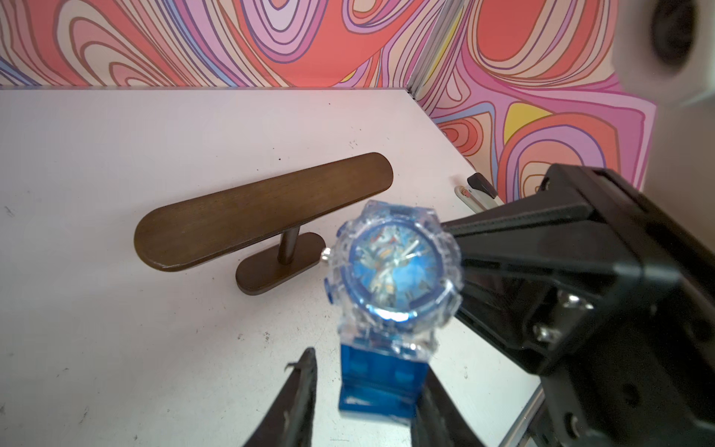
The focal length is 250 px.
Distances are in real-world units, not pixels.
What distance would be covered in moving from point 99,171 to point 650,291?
521mm

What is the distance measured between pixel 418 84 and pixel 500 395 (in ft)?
2.661

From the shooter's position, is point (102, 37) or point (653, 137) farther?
point (653, 137)

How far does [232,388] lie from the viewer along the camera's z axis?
0.264 meters

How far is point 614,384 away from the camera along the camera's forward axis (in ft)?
0.285

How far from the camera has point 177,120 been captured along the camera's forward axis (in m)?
0.431

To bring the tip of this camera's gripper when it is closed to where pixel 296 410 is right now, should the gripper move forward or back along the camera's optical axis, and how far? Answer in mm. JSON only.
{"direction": "back", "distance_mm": 28}

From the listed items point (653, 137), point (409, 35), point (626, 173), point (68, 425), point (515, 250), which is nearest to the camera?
point (515, 250)

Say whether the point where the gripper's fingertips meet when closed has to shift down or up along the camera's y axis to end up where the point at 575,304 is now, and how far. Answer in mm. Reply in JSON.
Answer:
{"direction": "up", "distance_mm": 22}

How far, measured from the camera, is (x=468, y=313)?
115mm

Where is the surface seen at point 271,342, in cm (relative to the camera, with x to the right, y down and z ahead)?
(-10.5, 13.7, 29.8)

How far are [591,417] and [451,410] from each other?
0.215ft

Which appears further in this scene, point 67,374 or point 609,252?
point 67,374

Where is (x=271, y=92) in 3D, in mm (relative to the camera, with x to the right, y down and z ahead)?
(-195, -266, 559)

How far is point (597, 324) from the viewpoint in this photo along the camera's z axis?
0.088m

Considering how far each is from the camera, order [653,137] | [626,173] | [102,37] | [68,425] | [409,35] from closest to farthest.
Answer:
[68,425] → [102,37] → [653,137] → [626,173] → [409,35]

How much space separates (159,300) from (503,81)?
0.800 m

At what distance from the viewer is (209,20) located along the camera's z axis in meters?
0.453

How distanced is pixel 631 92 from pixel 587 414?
0.626 m

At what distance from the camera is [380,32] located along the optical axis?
64.9 cm

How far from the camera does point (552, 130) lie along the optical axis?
56.8 centimetres

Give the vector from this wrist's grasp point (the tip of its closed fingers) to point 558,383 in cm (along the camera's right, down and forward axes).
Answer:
(8.2, 1.2, 0.7)

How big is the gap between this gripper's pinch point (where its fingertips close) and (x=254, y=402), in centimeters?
24.0

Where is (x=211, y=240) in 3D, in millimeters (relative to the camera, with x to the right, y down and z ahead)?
(-112, 15, 189)

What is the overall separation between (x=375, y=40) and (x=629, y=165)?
61.5cm

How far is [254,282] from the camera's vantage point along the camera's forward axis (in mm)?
317
